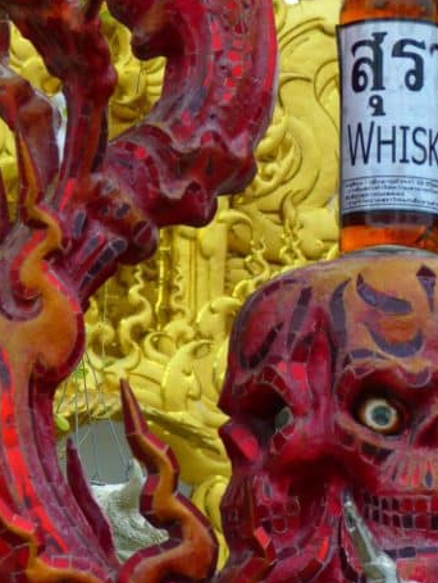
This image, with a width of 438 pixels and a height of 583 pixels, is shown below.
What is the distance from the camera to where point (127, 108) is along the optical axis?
5.53 m

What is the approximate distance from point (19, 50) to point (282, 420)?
2934 millimetres

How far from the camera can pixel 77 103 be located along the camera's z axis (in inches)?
111

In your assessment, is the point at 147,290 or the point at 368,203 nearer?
the point at 368,203

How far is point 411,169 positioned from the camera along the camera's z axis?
2.94 metres

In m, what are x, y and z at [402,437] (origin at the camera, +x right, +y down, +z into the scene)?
(0.18, 0.15, 2.78)

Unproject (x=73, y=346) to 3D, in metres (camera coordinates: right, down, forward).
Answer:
(-0.14, 0.05, 2.76)

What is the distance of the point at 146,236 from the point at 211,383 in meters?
2.62

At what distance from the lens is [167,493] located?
2.67 m

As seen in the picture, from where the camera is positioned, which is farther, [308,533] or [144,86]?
[144,86]

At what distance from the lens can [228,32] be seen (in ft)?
9.47

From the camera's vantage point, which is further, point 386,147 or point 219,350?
point 219,350

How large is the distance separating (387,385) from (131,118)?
2830 millimetres

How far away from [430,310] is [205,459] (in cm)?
265

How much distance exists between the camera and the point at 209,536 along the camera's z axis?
2.68 meters

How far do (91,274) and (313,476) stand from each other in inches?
11.8

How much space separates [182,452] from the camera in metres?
5.42

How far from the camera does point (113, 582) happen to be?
8.72ft

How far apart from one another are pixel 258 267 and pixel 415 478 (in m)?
2.92

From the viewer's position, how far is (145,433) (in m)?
2.66

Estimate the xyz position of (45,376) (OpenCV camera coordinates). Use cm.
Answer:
(-17, 8, 274)
